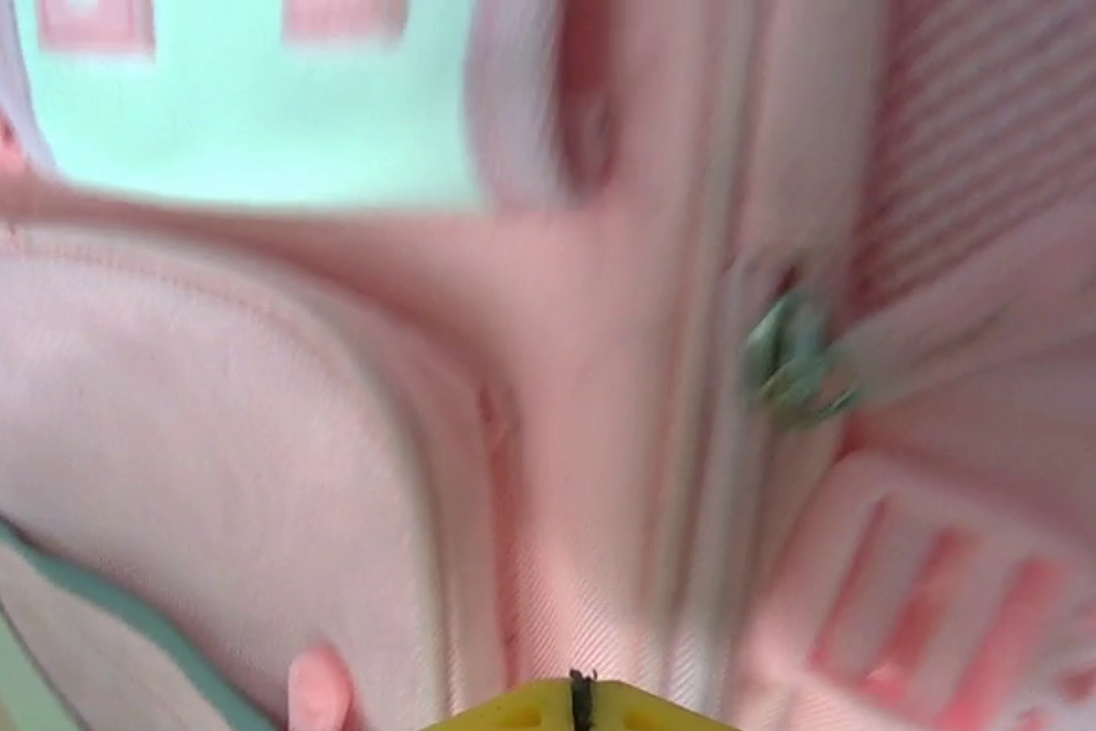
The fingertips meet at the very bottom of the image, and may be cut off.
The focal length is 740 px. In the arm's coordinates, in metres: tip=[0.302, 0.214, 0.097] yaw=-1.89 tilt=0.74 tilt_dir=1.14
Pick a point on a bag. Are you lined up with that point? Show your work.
Bag: pixel (778, 428)
Spot straight below the gripper: (728, 606)
Gap right in the image ≈ 0.005 m
Gap up in the image ≈ 0.030 m
Image right, in the arm's axes = (cos(yaw), sin(yaw)) = (cos(-1.89), sin(-1.89)) = (-0.314, -0.949)
Image up, in the arm's axes = (-sin(yaw), cos(yaw)) = (0.949, -0.314)
Move = gap right × image right + gap up × image up = 0.005 × (-0.314, -0.949) + 0.030 × (0.949, -0.314) = (0.027, -0.014) m
New position = tip + move = (0.302, 0.214) + (0.027, -0.014) = (0.329, 0.200) m
Length of the move = √(0.027² + (-0.014)²) = 0.030 m
Lined up (within 0.02 m)? 0.030 ≥ 0.02, so no
